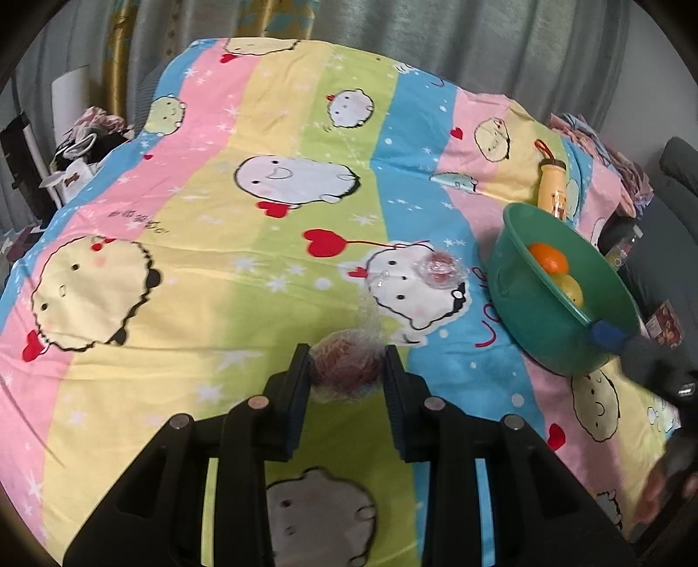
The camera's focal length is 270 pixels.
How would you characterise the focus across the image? Most of the scene is reasonably clear, although the dark object at the right edge is blurred.
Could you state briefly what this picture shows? The picture shows a black gripper grasping a plastic-wrapped reddish item over a colourful cartoon-patterned cloth, with a green tub of fruit nearby.
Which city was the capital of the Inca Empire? Cusco, in present-day Peru
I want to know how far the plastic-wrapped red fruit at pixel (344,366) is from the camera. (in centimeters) That's 10.2 centimeters.
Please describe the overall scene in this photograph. A black two-fingered gripper holds a reddish item wrapped in clear plastic above a surface covered by a pastel striped cloth printed with white cartoon animals and red hearts. A green tub containing an orange fruit and a yellowish one stands on the right, and another small plastic-wrapped item lies on the cloth. Grey curtains and piles of fabric are visible in the background.
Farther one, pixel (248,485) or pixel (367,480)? pixel (367,480)
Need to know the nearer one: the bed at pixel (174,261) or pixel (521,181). Pretty sure it's the bed at pixel (174,261).
